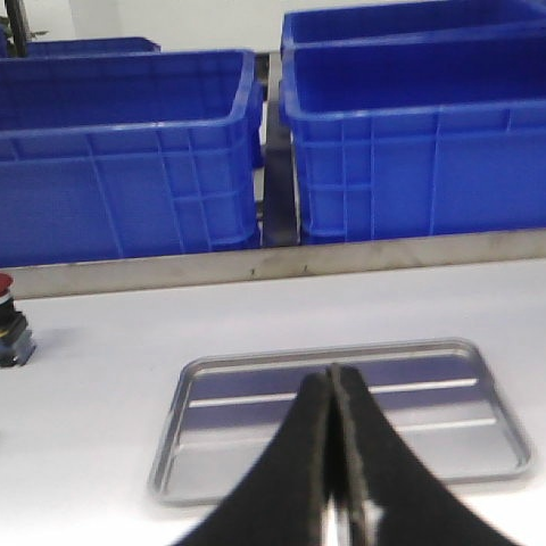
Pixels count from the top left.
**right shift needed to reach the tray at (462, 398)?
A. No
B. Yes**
B

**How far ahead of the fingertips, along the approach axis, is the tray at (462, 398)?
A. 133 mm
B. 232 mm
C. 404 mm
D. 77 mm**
B

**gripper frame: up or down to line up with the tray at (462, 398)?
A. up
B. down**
B

